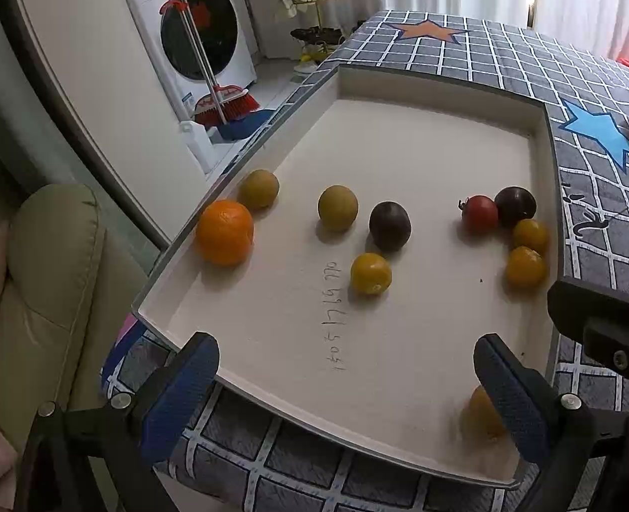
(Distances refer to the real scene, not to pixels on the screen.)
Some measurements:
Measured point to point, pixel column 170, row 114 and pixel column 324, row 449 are 97.8 centimetres apart.
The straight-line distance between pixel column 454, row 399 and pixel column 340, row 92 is 28.8 centimetres.
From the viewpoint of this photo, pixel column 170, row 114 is 81.5 centimetres away.
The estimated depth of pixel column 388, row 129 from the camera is 24.8 centimetres.
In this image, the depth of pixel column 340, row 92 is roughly 28.5 centimetres.
